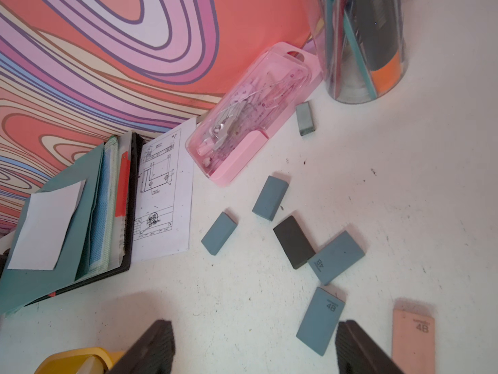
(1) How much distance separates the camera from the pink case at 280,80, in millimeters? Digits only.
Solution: 308
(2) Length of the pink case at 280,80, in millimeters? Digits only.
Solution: 206
